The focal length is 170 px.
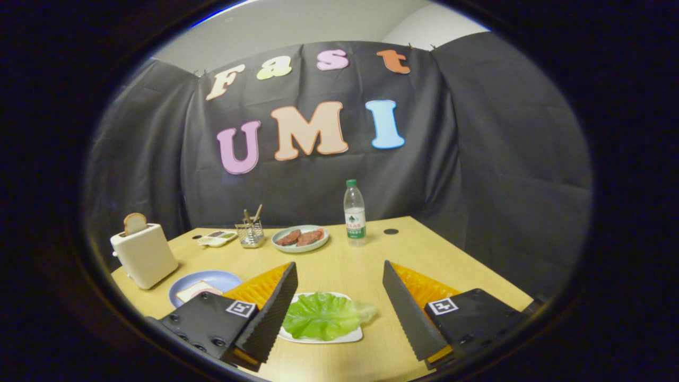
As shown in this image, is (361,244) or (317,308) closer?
(317,308)

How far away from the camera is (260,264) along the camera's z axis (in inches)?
16.86

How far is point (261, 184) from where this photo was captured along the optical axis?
841 millimetres

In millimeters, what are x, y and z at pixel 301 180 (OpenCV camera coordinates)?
(-212, -99, 846)

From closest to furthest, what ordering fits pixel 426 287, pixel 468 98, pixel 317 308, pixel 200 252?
pixel 426 287, pixel 317 308, pixel 200 252, pixel 468 98

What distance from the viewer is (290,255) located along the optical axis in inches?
19.21

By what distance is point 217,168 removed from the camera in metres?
0.812

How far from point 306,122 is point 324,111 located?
0.114 metres

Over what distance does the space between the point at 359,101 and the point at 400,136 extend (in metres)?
0.307

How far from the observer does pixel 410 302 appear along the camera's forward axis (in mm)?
78

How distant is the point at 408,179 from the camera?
82.3cm

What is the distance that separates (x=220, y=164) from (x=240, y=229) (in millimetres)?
567

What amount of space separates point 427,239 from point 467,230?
1.661 ft

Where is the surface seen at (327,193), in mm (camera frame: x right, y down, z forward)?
(-80, -23, 860)

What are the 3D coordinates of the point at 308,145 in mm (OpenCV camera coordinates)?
(-175, -298, 819)

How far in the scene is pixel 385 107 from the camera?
2.620 ft

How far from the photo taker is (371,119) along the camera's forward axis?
0.815 metres

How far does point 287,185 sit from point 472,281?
0.864 metres

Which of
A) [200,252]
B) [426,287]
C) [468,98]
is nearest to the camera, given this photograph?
[426,287]

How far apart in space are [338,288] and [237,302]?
0.311 metres

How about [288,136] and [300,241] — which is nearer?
[300,241]

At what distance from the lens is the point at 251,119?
78.2cm

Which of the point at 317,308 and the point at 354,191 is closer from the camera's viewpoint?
the point at 317,308
